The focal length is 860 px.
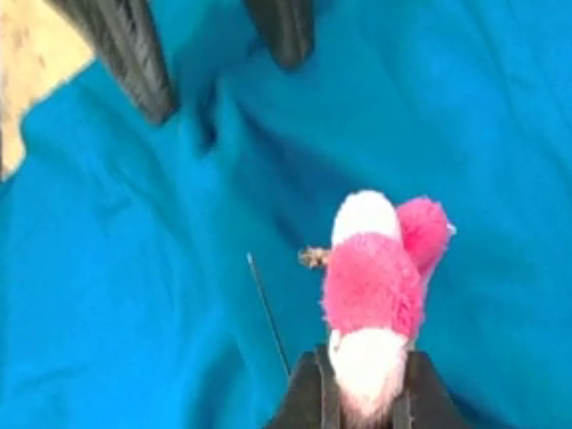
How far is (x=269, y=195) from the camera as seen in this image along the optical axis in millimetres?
283

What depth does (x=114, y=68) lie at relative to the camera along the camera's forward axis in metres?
0.19

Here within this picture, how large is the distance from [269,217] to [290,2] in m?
0.10

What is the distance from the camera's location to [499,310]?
0.24m

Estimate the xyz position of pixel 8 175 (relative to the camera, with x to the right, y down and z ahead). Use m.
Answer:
(-0.107, -0.016, 0.352)

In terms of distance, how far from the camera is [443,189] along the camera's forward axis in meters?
0.25

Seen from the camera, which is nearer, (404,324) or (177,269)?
(404,324)

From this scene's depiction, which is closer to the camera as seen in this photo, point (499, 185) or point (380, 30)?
point (499, 185)

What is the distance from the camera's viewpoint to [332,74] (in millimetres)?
281

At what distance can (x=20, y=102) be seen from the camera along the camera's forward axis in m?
0.37

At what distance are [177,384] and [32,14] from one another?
18.4 cm

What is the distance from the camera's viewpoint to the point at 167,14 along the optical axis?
1.083 feet

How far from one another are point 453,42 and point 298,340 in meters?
0.10

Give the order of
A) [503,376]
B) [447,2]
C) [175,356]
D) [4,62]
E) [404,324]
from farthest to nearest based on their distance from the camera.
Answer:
1. [4,62]
2. [175,356]
3. [447,2]
4. [503,376]
5. [404,324]

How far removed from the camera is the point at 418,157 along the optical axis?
26.0 centimetres

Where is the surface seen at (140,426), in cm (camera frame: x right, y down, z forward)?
(-4.5, 6.7, 28.7)

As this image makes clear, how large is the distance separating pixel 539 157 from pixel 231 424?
12.4 centimetres

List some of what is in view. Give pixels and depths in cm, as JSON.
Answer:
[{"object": "brooch", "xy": [374, 279], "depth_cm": 13.1}]
